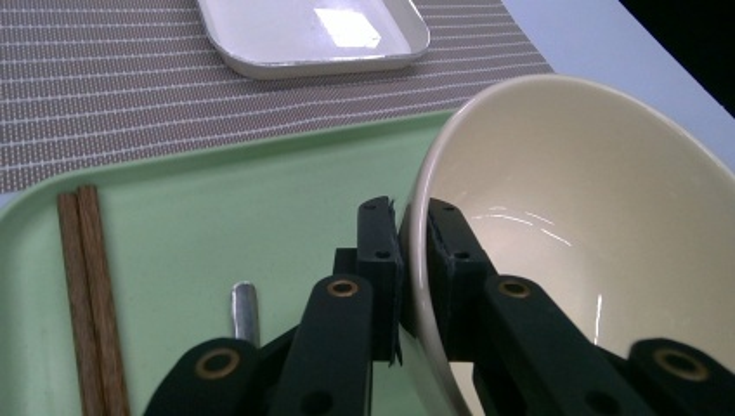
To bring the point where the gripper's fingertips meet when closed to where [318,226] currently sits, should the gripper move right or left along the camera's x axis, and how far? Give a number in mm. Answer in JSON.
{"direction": "left", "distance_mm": 35}

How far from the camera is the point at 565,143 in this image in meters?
0.123

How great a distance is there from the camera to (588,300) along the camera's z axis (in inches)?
5.96

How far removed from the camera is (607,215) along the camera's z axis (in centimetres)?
14.3

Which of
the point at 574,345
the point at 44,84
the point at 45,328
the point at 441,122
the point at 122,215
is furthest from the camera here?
the point at 441,122

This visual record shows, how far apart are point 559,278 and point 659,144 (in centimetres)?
6.1

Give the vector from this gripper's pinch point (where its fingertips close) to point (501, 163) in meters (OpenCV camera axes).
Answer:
(0.039, -0.024, 0.024)

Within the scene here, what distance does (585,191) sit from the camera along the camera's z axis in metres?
0.138

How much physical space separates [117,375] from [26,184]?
95mm

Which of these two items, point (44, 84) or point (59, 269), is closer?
point (59, 269)

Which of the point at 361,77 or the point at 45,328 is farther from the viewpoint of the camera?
the point at 361,77

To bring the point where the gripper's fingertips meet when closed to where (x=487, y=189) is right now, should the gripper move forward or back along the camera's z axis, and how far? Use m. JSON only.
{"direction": "forward", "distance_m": 0.034}

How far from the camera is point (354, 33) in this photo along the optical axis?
0.272 m

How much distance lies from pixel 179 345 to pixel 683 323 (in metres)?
0.187

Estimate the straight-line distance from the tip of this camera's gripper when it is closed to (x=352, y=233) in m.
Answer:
0.081

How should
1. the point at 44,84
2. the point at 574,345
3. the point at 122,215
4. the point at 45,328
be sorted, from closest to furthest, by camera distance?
the point at 574,345, the point at 45,328, the point at 122,215, the point at 44,84

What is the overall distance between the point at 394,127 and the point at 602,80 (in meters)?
0.244

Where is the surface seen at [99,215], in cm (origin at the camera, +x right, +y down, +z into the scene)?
(-11.4, 0.3, 15.8)

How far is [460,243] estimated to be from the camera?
0.078m

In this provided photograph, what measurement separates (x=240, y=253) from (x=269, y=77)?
113 mm

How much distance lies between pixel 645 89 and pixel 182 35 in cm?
40.6

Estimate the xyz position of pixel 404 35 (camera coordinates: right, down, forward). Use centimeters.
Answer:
(2.8, -13.1, 28.6)

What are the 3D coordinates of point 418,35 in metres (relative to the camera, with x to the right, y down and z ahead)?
(0.037, -0.127, 0.275)

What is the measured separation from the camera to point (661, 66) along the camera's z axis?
1.302 ft

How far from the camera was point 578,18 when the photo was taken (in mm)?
395

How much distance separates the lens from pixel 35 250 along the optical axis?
0.481ft
